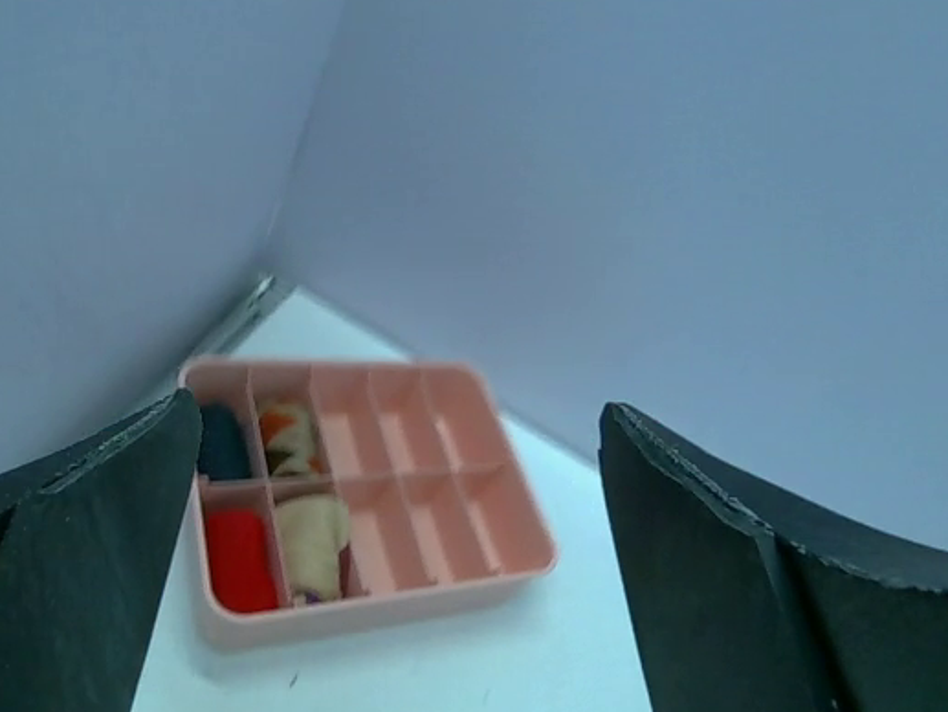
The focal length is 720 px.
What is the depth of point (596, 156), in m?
0.63
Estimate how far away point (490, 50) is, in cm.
61.6
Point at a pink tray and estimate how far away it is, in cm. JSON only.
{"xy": [462, 490], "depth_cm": 69.1}
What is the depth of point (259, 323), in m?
0.79
